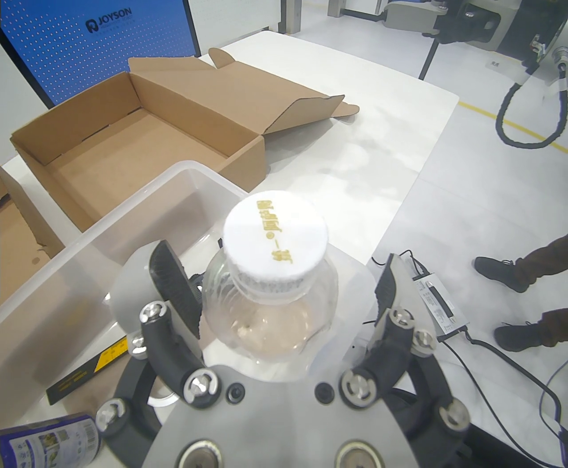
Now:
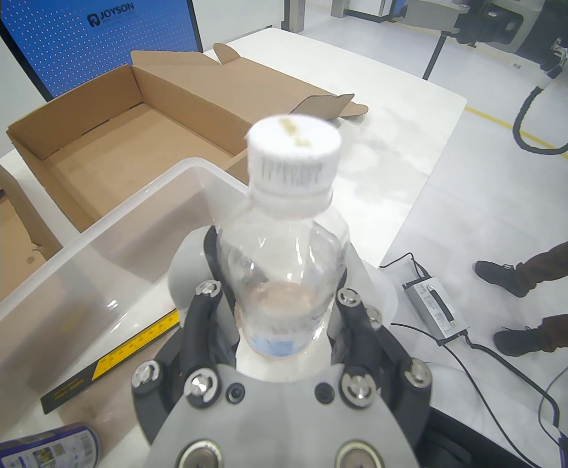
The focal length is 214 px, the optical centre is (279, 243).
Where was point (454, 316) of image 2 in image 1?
[454, 312]
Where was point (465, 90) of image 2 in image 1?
[463, 86]
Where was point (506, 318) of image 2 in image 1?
[506, 314]
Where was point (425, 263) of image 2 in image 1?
[424, 260]
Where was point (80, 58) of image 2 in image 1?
[79, 63]
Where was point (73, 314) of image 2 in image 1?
[77, 309]
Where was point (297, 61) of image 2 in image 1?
[291, 63]
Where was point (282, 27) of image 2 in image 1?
[279, 29]
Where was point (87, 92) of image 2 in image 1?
[87, 99]
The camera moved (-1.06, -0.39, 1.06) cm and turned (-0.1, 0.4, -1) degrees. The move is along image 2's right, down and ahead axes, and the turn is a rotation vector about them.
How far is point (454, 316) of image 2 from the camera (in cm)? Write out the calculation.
Same point in image 1: (454, 312)
Lens distortion: too large to triangulate
Depth ≈ 86.1 cm
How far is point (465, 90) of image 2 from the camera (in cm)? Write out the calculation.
Same point in image 1: (463, 86)
Lens distortion: too large to triangulate
Depth ≈ 202.8 cm
